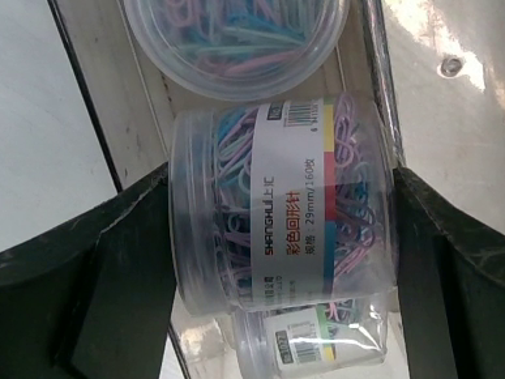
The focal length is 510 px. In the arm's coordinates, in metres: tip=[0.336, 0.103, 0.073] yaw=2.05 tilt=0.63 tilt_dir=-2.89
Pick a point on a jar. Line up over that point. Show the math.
Jar: at (282, 186)
Spot straight below the gripper: (290, 177)
Error right in the image ≈ -0.005 m
Error up in the image ≈ 0.008 m
Image right, in the arm's axes = (cos(yaw), sin(yaw)) = (cos(2.05), sin(2.05)) = (-0.461, 0.887)
Image up, in the arm's axes = (-sin(yaw), cos(yaw)) = (-0.887, -0.461)
Move = error right × image right + error up × image up = -0.005 × (-0.461, 0.887) + 0.008 × (-0.887, -0.461) = (-0.005, -0.008) m
New position = tip + move = (0.336, 0.103) + (-0.005, -0.008) = (0.331, 0.095) m
Length of the move = √((-0.005)² + (-0.008)²) = 0.009 m
Lined up to begin with (within 0.02 m)? 0.009 < 0.02, so yes
